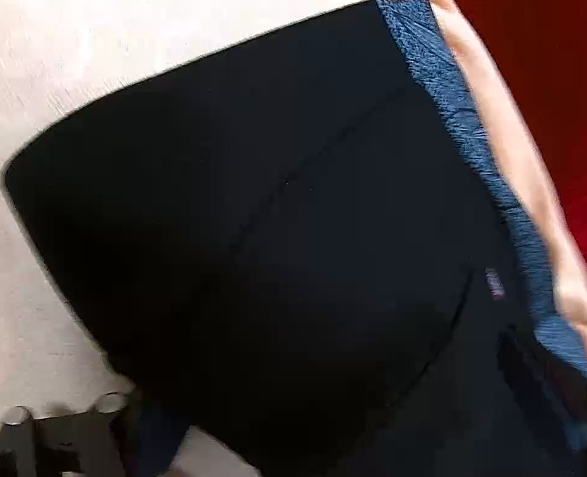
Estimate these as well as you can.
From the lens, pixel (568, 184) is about 179 mm away.
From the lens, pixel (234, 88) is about 105 mm away.
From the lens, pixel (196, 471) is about 105 mm away.
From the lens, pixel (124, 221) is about 92 mm away.
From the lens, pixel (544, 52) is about 135 mm away.
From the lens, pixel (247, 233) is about 102 mm away.
